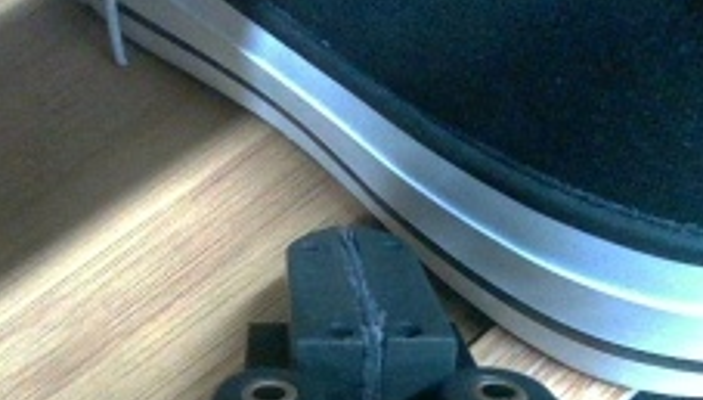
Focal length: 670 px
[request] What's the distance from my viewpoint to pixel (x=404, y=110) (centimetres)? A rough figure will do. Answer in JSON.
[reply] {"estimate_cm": 11}
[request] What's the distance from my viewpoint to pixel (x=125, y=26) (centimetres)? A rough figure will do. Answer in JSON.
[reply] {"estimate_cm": 15}
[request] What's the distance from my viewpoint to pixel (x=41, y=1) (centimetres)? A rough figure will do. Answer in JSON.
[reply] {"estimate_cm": 18}
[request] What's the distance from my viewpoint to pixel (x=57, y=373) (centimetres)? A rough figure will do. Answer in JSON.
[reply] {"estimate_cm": 11}
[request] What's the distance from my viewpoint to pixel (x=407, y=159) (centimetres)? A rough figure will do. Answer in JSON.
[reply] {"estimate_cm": 11}
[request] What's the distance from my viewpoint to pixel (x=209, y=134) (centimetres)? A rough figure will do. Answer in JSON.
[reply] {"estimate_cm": 14}
